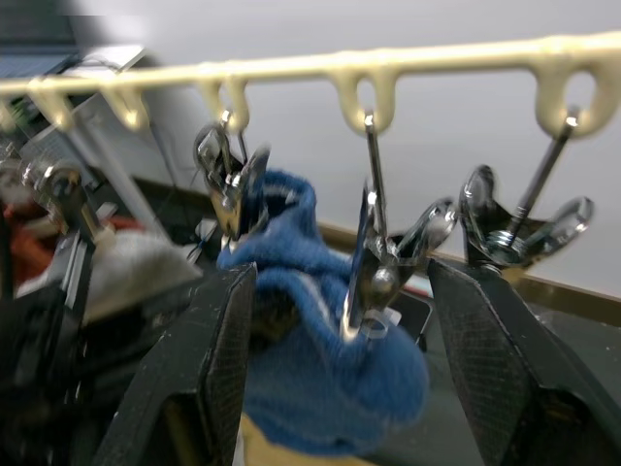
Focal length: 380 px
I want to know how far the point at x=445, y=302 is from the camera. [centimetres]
9.6 centimetres.
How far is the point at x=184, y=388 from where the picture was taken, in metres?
0.061 metres.
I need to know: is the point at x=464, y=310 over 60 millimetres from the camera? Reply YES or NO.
YES.
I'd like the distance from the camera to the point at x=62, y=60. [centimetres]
89.0 centimetres.
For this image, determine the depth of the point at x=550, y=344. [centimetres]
6.5 centimetres.
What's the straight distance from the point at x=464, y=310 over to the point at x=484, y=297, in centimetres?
0.9 centimetres.
